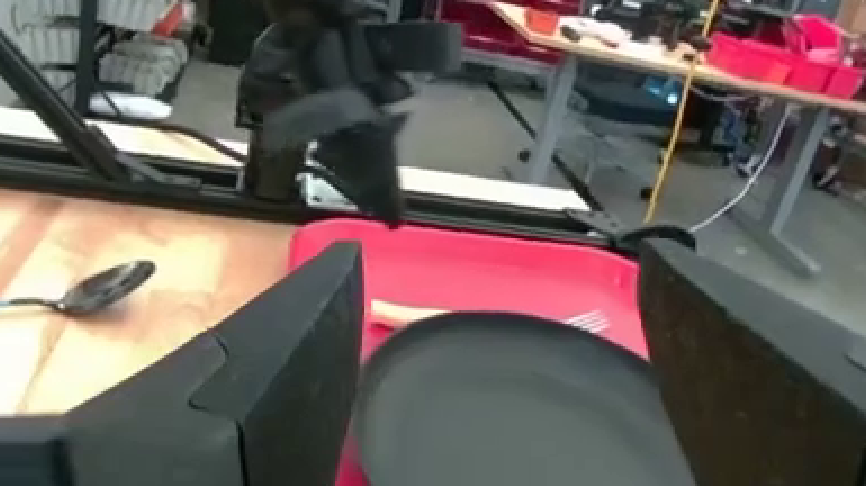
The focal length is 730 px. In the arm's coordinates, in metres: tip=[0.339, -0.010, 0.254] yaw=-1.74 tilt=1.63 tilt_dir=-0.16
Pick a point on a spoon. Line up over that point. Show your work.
Spoon: at (102, 289)
Spot straight below the gripper: below the image
Error right in the image ≈ -0.182 m
Error up in the image ≈ 0.330 m
Image right, in the arm's axes = (cos(yaw), sin(yaw)) = (cos(-1.74), sin(-1.74)) = (-0.168, -0.986)
Image up, in the arm's axes = (-sin(yaw), cos(yaw)) = (0.986, -0.168)
Move = error right × image right + error up × image up = -0.182 × (-0.168, -0.986) + 0.330 × (0.986, -0.168) = (0.356, 0.124) m
New position = tip + move = (0.339, -0.010) + (0.356, 0.124) = (0.695, 0.114) m
Length of the move = √(0.356² + 0.124²) = 0.377 m
Lined up before moving (within 0.02 m)? 0.377 ≥ 0.02, so no
